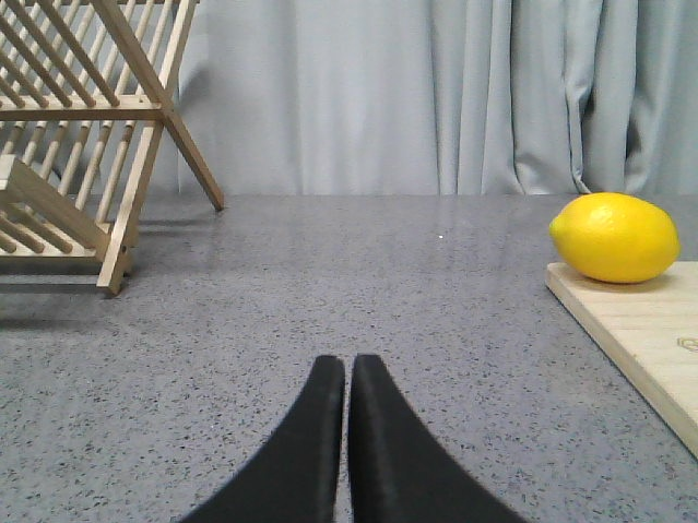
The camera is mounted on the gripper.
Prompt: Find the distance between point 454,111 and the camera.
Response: 72.7 cm

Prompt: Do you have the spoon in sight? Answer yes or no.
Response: no

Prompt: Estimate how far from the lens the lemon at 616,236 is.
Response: 36.5 cm

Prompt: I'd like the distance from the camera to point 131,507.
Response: 23.1 cm

